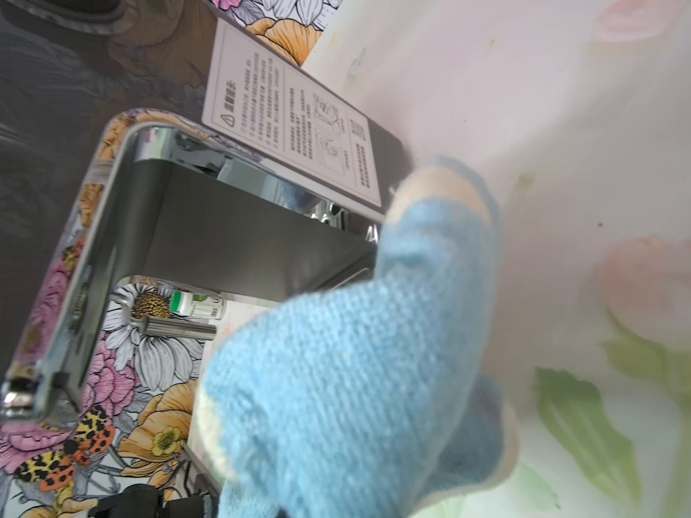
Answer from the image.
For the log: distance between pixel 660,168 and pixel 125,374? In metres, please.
0.863 metres
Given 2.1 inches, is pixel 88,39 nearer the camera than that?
no
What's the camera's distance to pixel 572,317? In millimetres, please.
143 millimetres
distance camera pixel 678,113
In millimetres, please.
134 millimetres
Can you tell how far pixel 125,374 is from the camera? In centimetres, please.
63.6 centimetres
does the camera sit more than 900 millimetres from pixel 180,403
no
